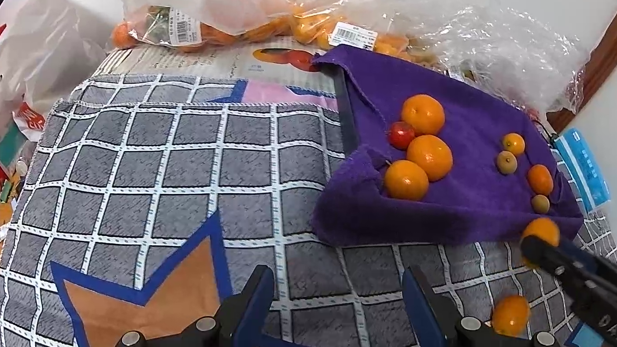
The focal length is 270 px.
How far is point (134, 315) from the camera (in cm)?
10.7
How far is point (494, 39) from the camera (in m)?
0.295
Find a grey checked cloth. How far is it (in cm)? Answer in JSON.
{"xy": [167, 178], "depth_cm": 16.0}
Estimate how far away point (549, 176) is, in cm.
27.0
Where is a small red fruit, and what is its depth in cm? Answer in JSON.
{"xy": [401, 135], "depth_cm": 22.4}
